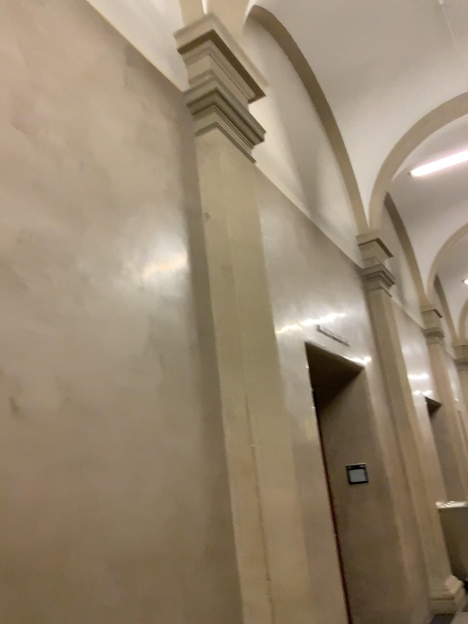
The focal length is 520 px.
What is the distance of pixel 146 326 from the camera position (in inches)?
104

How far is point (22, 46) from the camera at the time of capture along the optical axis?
2332 millimetres

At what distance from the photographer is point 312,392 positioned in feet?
14.4

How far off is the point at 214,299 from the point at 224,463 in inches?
37.7

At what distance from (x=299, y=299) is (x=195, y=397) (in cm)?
217

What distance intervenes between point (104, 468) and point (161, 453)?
406 mm

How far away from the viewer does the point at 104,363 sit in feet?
7.52

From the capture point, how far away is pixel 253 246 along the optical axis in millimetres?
3539

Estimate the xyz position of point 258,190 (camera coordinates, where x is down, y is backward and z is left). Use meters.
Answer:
(-1.01, -4.55, -0.22)

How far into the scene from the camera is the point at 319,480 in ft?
12.6

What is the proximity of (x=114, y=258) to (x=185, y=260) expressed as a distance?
27.1 inches

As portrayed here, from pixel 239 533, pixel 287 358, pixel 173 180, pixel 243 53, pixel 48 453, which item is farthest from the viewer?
pixel 287 358

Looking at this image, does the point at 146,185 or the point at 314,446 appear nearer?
the point at 146,185

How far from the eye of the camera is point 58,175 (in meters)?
2.34

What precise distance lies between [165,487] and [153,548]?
28cm

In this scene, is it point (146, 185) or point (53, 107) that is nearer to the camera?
point (53, 107)

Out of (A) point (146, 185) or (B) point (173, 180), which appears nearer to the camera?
(A) point (146, 185)

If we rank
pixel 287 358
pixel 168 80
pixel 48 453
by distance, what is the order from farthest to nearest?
pixel 287 358 > pixel 168 80 > pixel 48 453

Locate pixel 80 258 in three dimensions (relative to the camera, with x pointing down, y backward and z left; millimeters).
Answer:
(-210, -2316, 681)

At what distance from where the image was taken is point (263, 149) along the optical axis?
476cm

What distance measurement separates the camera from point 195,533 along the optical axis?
2.56 metres

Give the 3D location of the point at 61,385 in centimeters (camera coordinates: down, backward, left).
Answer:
(31, -204, 68)

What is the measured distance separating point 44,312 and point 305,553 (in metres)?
2.51
